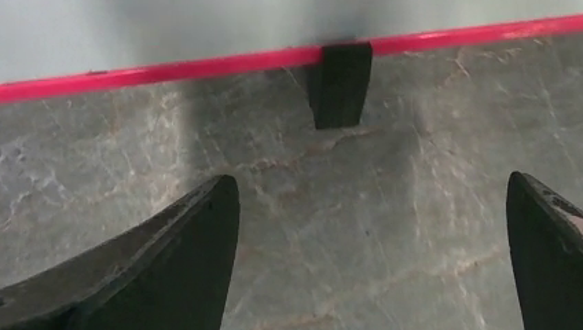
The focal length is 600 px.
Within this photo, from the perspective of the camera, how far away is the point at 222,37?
0.480 feet

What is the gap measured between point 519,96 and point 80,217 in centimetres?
14.2

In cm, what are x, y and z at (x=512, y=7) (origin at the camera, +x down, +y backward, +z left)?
(-4.1, -14.7, -5.8)

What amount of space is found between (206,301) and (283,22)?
0.218 ft

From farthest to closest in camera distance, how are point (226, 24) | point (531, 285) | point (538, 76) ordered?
point (538, 76) > point (226, 24) > point (531, 285)

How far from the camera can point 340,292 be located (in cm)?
20.0

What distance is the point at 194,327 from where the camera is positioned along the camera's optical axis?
0.388 feet

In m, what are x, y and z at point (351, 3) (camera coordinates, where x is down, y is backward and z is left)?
(-0.039, -0.141, -0.015)

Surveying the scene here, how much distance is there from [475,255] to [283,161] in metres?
0.072

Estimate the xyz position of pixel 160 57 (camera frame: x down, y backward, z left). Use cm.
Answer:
(-2.7, -14.9, 3.1)

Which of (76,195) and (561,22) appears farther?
(76,195)

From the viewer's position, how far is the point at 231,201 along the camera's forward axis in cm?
14.5

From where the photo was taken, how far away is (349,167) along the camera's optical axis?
0.623 feet

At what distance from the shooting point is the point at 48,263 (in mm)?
194

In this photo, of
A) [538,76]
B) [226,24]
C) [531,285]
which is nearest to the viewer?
[531,285]

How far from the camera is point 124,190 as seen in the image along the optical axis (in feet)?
0.623

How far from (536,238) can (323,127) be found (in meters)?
0.072

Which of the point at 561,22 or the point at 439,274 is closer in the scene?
the point at 561,22

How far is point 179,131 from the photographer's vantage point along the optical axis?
18.6 cm

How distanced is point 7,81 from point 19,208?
0.052m

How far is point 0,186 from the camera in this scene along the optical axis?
0.189 metres

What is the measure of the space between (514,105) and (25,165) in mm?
152

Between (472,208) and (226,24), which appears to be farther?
(472,208)
